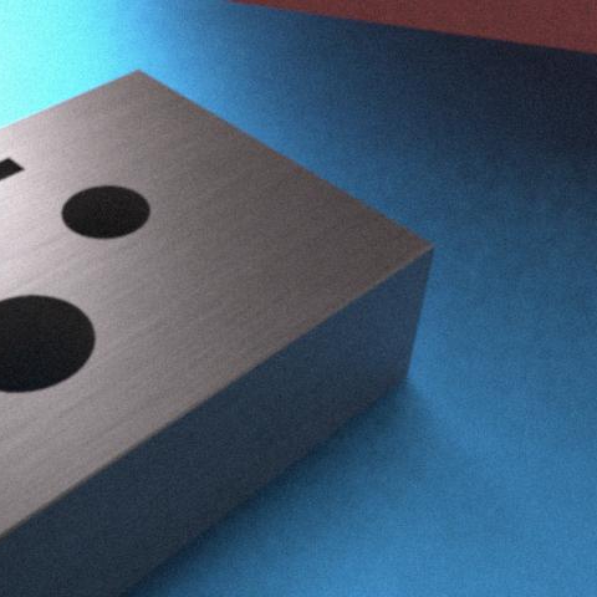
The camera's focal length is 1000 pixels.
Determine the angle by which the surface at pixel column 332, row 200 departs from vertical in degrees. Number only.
90
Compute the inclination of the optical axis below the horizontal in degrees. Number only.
42
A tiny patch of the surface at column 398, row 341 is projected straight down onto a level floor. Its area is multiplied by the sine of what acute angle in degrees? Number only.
0
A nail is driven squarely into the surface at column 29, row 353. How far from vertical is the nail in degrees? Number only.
90
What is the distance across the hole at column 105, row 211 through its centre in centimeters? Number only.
2.2
